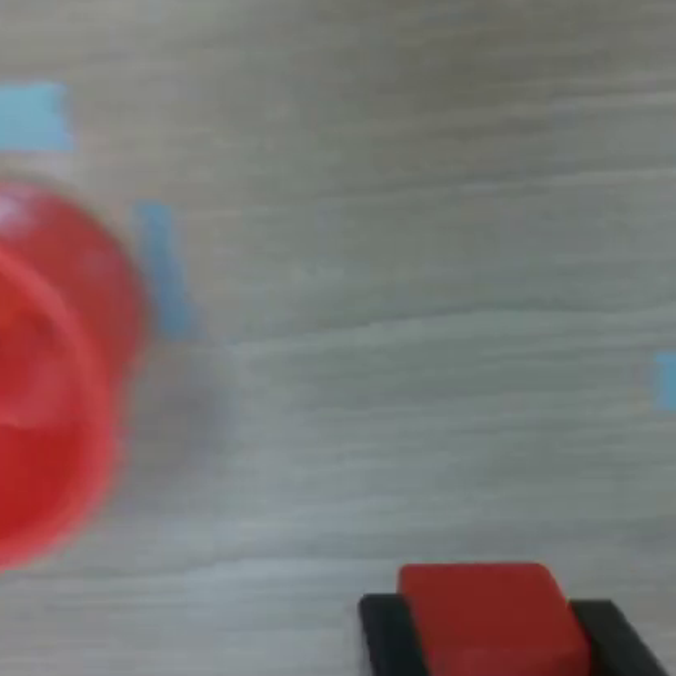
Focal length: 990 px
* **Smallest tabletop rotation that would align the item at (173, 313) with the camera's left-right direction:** 82°
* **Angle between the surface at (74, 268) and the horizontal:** 81°
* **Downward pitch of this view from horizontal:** 68°
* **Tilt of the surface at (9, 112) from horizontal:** 0°
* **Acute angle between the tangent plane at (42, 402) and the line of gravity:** 77°
